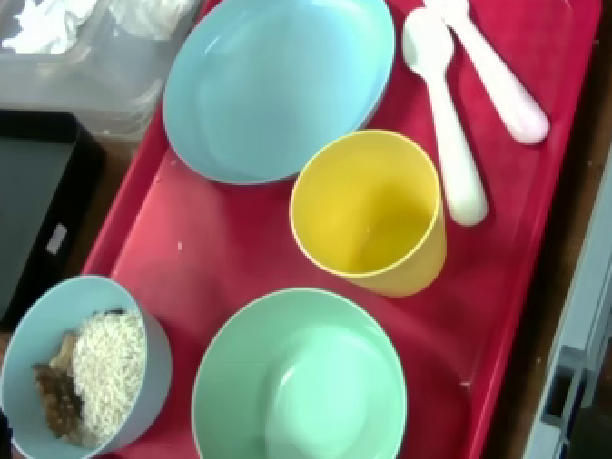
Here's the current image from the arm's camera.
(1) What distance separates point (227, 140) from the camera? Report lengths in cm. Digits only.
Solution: 44.0
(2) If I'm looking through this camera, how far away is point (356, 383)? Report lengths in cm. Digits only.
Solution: 34.1
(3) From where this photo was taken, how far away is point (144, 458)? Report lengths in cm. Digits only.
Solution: 37.8
